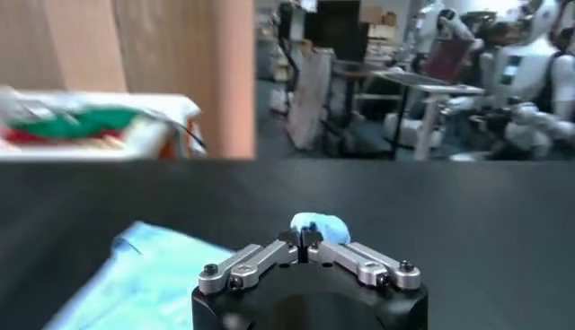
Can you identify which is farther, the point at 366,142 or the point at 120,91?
the point at 366,142

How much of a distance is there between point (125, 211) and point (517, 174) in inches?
29.59

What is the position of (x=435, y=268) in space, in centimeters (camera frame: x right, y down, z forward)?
(18.3, 12.7, 36.3)

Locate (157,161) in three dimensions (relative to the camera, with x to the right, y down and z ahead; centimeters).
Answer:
(-26.0, -0.9, 58.7)

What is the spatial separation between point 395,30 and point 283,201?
652.4 centimetres

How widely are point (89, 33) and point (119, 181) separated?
1.428m

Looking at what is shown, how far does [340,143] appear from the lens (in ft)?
8.002

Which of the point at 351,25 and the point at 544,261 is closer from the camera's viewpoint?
the point at 544,261

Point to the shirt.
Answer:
(135,279)

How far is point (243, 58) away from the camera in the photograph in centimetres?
145.4

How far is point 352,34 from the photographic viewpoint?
204.3 centimetres

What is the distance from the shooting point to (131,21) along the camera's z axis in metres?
1.471

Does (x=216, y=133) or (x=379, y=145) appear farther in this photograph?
(x=379, y=145)

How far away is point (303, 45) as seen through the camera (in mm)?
2843

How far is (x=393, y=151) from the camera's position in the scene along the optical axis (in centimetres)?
256.5

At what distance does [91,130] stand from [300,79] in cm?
248.7

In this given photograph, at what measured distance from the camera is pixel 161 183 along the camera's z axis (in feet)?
1.683

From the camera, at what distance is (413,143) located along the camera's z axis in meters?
2.940
